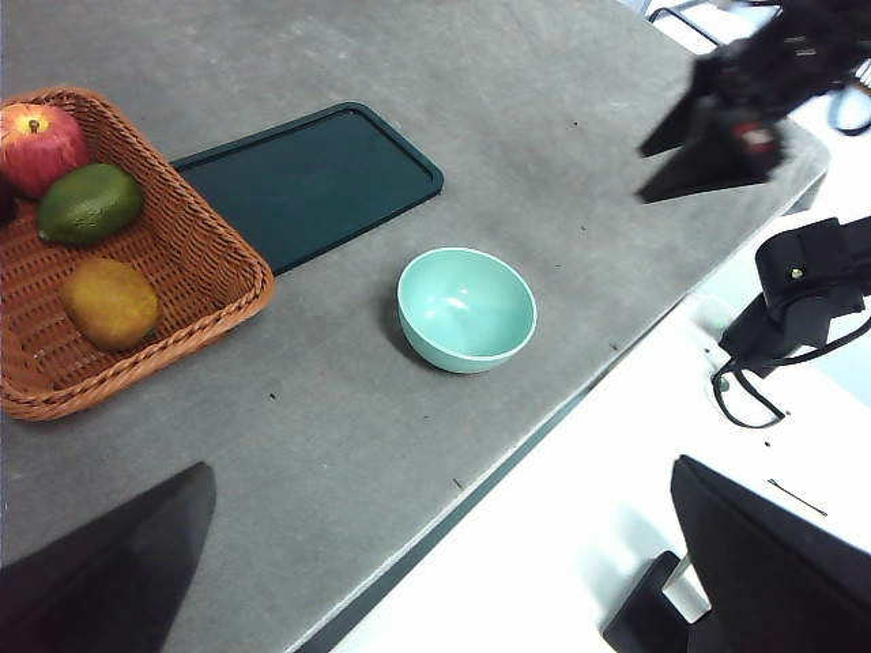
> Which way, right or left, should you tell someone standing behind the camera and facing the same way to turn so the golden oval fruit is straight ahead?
left
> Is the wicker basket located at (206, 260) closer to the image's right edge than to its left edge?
no
